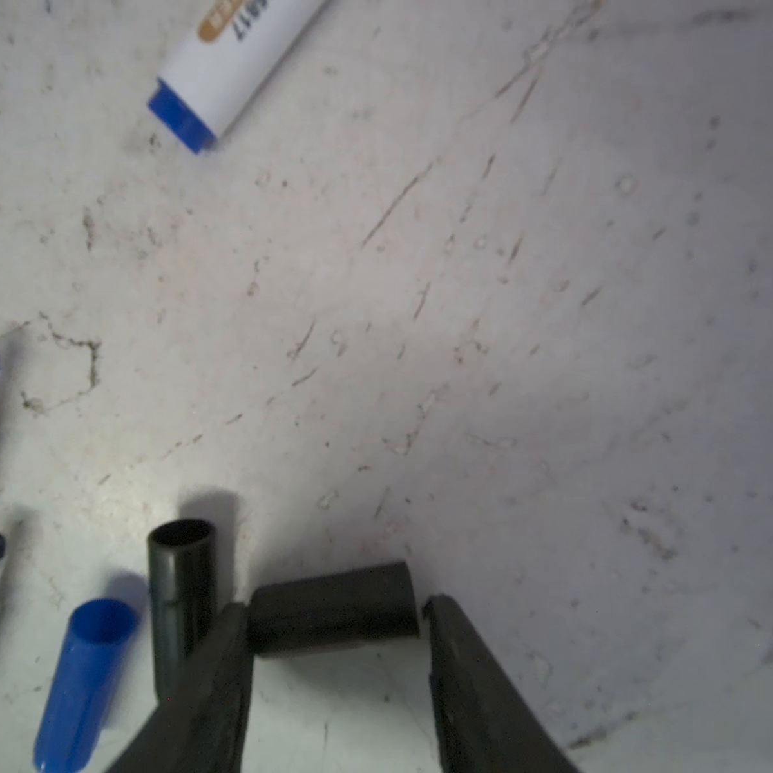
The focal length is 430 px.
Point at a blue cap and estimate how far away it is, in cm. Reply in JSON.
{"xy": [104, 618], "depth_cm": 9.8}
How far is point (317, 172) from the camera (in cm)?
9.0
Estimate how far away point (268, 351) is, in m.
0.094
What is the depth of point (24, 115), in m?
0.095
